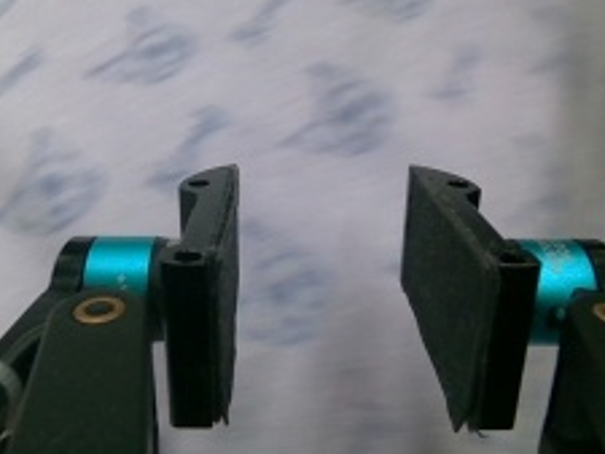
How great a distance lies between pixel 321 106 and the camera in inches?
6.50

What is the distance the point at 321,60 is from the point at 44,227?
91 millimetres

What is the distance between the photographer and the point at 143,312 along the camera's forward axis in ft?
0.226

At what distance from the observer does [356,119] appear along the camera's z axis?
16.4 centimetres

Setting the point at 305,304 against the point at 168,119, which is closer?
the point at 305,304

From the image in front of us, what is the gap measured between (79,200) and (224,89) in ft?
0.169

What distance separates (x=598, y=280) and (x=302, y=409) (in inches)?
2.66

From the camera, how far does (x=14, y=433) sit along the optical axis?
5.2 centimetres

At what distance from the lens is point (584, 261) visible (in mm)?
84

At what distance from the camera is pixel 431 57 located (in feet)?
0.578

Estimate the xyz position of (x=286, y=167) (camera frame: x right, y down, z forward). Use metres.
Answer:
(-0.004, -0.016, 0.155)

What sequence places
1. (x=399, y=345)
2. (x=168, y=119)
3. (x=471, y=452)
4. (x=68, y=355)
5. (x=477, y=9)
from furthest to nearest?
1. (x=477, y=9)
2. (x=168, y=119)
3. (x=399, y=345)
4. (x=471, y=452)
5. (x=68, y=355)

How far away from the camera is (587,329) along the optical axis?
2.75 inches

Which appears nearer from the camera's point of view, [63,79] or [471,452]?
[471,452]

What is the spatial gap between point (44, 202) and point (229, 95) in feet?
0.192

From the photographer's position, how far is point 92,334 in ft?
0.213

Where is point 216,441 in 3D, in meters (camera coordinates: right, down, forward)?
(-0.018, 0.044, 0.123)

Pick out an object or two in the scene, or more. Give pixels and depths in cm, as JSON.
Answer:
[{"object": "blurred cloth", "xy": [100, 68], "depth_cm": 16.7}]
